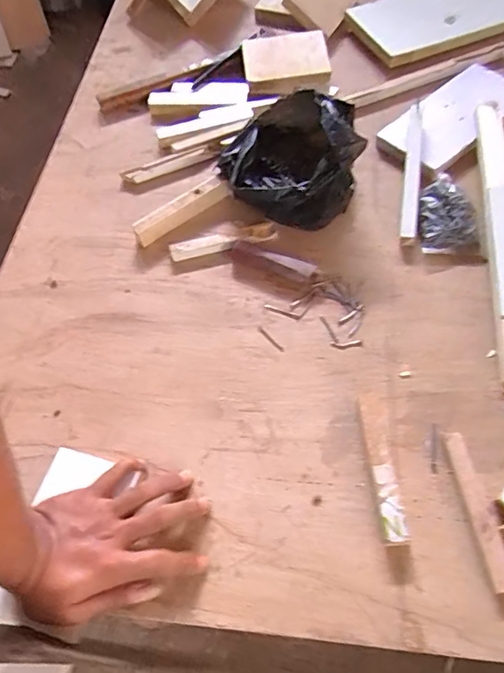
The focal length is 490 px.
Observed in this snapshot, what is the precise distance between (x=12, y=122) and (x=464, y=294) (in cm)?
207.0

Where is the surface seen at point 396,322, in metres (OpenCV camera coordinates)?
(0.159, -0.016, 0.540)

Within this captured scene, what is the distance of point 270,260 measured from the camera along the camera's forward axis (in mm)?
577

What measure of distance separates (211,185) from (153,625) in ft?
3.02

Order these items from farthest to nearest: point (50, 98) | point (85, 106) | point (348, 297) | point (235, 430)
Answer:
point (50, 98)
point (85, 106)
point (348, 297)
point (235, 430)

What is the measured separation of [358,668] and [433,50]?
3.556 ft

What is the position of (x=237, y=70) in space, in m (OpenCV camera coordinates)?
(-0.021, -0.395, 0.728)

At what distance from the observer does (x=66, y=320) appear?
23.11 inches

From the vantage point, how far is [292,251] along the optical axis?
0.59 meters

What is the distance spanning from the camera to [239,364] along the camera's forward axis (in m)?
0.54

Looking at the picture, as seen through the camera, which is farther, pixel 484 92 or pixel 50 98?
pixel 50 98

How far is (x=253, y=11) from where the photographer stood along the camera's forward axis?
0.79 meters

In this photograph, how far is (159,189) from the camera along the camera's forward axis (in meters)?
0.66

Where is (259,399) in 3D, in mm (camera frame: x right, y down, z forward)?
(8, 66, 516)

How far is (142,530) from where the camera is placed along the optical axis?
42.8 cm

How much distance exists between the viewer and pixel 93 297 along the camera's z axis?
59.6 cm

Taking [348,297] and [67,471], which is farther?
[348,297]

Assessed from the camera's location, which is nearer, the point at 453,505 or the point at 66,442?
the point at 453,505

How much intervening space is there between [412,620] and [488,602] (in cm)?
6.5

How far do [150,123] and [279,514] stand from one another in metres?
0.57

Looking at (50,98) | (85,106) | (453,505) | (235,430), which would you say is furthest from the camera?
(50,98)

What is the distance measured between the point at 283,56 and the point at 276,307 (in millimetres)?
382

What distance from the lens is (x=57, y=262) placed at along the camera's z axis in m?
0.62
